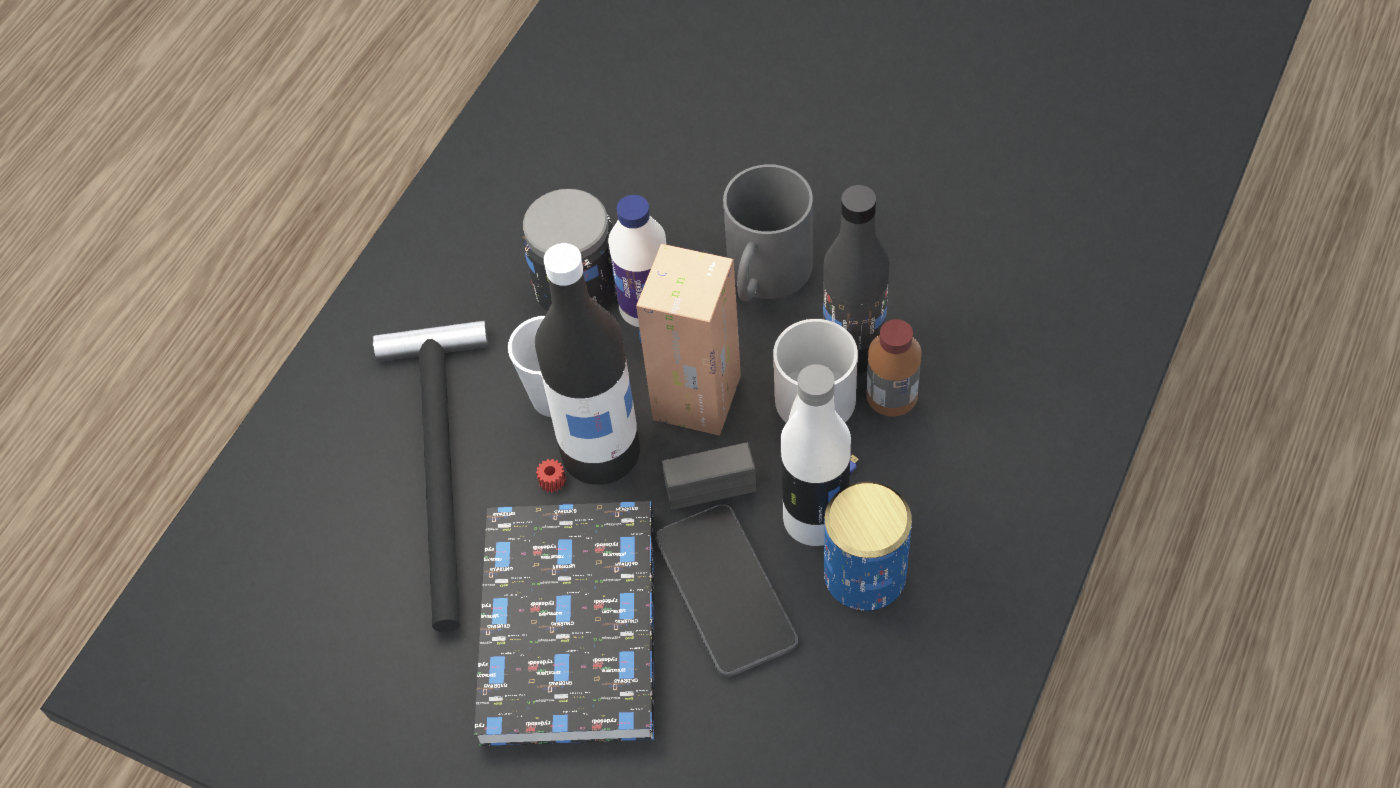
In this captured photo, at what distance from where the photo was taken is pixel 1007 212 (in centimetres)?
179.0

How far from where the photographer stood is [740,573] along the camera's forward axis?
1572 mm

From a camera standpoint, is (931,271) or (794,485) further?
(931,271)

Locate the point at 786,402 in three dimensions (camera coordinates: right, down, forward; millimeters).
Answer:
(81, 8, 1635)

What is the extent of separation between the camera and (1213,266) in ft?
8.13

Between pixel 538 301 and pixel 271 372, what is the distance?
84.6 cm

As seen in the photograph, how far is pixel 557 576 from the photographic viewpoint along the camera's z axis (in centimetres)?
156.2

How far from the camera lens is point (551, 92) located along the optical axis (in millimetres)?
1915

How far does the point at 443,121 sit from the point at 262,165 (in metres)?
0.28

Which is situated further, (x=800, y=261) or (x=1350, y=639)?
(x=1350, y=639)

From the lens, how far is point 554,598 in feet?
5.08

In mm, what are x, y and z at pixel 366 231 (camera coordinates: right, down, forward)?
(-498, -242, 2597)

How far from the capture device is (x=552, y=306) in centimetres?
146.3

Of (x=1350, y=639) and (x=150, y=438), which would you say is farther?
(x=150, y=438)

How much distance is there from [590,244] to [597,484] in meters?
0.23

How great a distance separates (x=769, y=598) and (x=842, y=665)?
0.09 metres

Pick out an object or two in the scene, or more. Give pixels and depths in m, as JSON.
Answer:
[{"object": "gear", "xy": [551, 475], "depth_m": 1.626}, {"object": "box", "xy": [690, 338], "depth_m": 1.536}]

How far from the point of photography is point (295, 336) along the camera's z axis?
2.50 m
